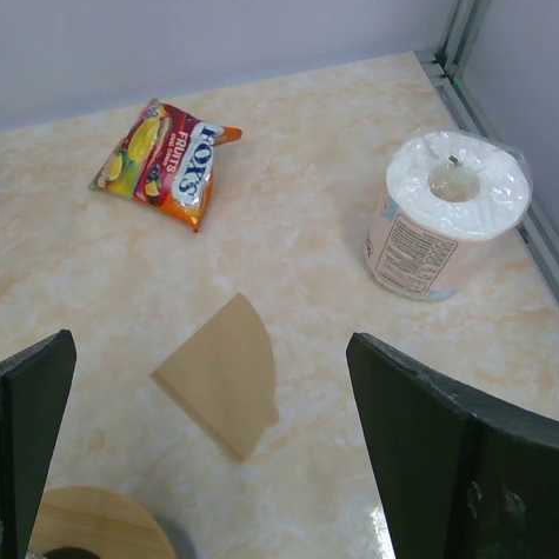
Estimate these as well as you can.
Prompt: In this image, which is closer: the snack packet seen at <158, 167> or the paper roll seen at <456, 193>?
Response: The paper roll

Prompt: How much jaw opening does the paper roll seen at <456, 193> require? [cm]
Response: Around 8.9 centimetres

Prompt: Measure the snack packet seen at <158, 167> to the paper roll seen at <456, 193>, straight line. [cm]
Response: Around 29.1 centimetres

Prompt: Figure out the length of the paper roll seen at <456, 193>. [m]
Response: Around 0.142 metres

